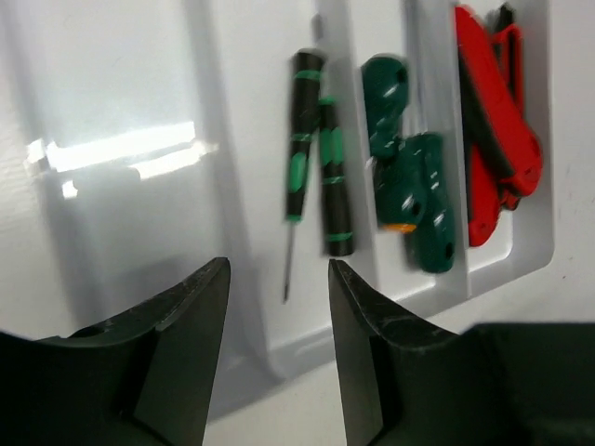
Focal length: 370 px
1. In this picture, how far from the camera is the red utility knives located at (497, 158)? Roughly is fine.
257 mm
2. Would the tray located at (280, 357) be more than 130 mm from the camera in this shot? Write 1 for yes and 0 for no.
1
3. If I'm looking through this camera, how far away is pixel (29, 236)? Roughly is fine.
169 mm
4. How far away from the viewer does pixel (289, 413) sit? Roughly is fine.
243 mm
